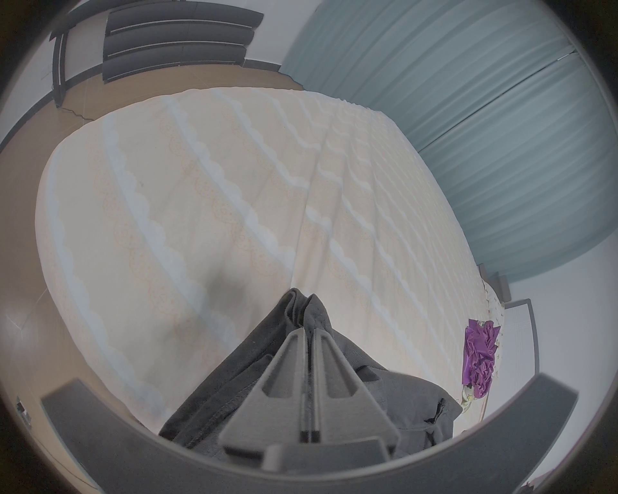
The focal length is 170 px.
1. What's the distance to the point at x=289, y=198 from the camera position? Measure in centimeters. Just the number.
18.0
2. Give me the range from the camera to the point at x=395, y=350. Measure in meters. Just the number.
0.193
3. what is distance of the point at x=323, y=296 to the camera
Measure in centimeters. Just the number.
16.1
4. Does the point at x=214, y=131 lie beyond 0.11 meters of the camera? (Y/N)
Y
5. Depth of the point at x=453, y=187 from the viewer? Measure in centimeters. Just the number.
109.2
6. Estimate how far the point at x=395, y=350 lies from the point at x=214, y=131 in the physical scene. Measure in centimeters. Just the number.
35.9
